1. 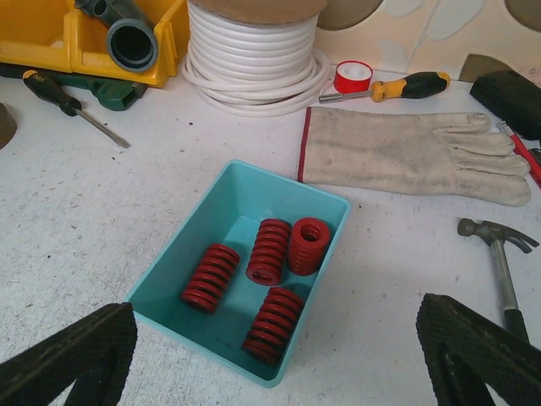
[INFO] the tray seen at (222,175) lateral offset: 42 mm to the left
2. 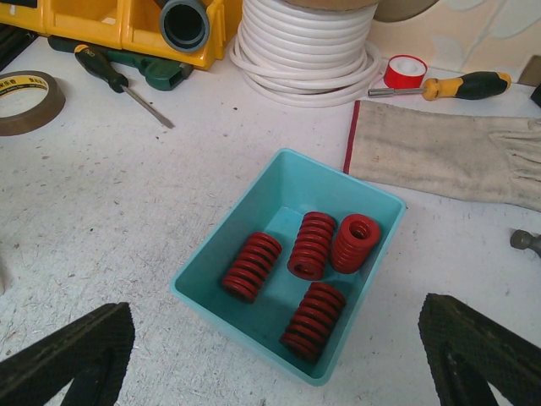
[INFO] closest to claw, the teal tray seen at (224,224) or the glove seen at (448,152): The teal tray
